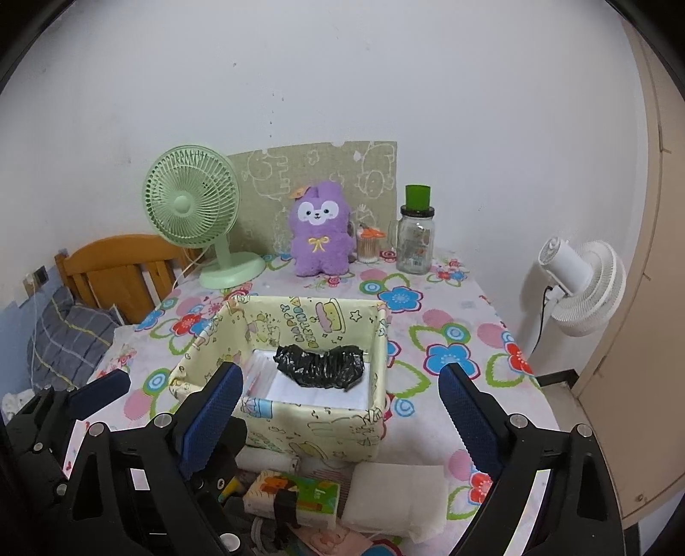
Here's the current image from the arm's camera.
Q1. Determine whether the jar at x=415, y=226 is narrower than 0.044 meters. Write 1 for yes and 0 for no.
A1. 0

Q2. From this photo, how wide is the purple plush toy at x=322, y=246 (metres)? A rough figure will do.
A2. 0.12

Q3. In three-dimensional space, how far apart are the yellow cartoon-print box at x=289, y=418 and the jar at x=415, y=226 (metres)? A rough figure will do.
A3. 0.44

